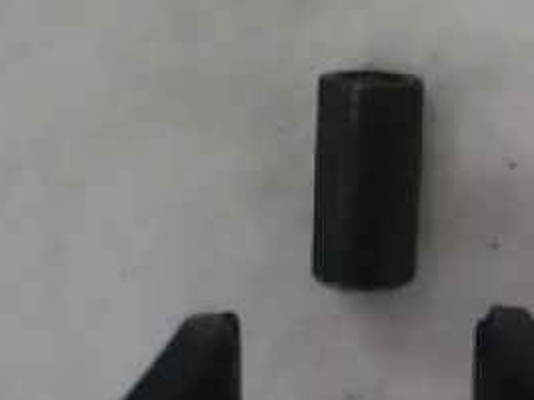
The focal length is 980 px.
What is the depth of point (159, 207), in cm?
17.6
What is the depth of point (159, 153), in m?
0.175
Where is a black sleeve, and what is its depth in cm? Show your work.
Location: (367, 175)
Opposite edges: (365, 289), (370, 71)
Size in the image = √((370 − 365)² + (289 − 71)²) = 218 px
Physical size ≈ 3.7 cm
Depth = focal length × physical size / size in the image = 980 × 3.7 / 218 = 16.6 cm
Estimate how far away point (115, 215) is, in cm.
17.7
